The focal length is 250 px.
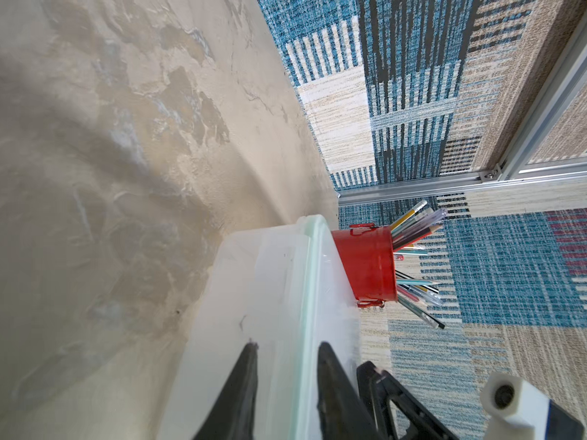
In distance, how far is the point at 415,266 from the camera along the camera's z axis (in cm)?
57.8

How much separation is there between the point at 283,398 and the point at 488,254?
1.987 feet

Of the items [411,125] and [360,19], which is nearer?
[360,19]

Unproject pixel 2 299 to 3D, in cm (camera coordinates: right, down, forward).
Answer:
(-8.8, 2.2, 7.3)

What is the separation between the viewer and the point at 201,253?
15.4 centimetres

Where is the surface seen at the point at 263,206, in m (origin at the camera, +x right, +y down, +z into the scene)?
(-0.030, -0.012, 0.241)

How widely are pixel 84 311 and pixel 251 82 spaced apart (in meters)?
0.22

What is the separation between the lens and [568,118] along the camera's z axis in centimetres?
43.6

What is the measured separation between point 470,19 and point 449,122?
0.17 m

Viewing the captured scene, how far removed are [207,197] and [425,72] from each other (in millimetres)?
397

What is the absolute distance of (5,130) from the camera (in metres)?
0.08

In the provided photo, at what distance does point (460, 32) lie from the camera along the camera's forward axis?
330 millimetres

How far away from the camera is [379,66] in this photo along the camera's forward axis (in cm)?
37.7

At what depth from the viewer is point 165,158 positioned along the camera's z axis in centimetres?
13.4

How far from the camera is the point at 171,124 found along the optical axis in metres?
0.14

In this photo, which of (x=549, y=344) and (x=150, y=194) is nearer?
(x=150, y=194)

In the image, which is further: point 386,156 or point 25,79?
point 386,156
